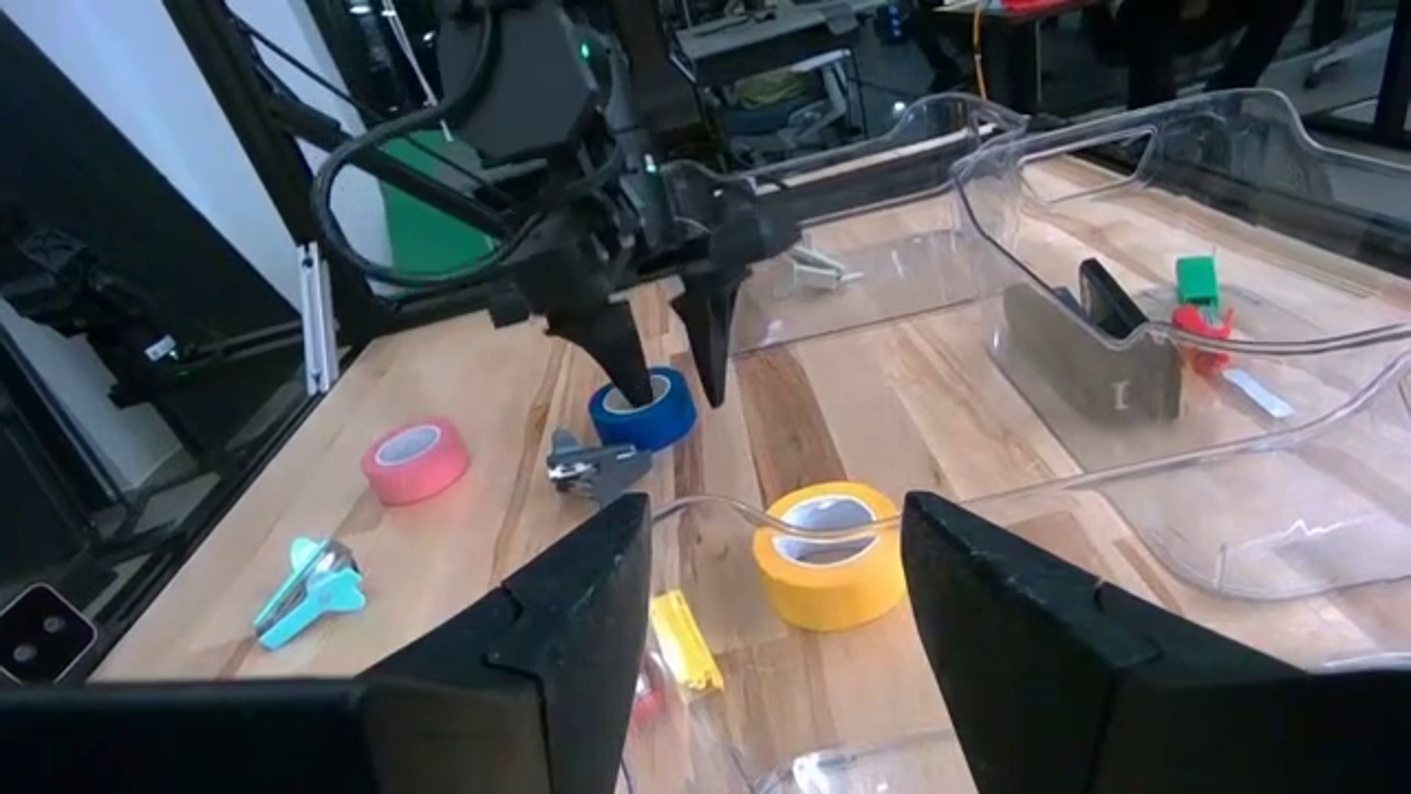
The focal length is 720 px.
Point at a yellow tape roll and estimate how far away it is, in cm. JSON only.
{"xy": [834, 583], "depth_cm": 26.6}
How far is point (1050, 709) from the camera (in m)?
0.068
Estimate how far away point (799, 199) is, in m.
0.670
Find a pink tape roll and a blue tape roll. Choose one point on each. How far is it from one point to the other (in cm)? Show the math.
Pink tape roll: pixel (419, 455), depth ≈ 43.0 cm
Blue tape roll: pixel (653, 426), depth ≈ 41.1 cm
Difference in the image plane ≈ 14.4 cm
Depth difference = 43.0 - 41.1 = 1.9 cm
Total distance = sqrt(difference in the image plane^2 + depth difference^2) = sqrt(14.4^2 + 1.9^2) = 14.5 cm
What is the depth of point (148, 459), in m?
2.851
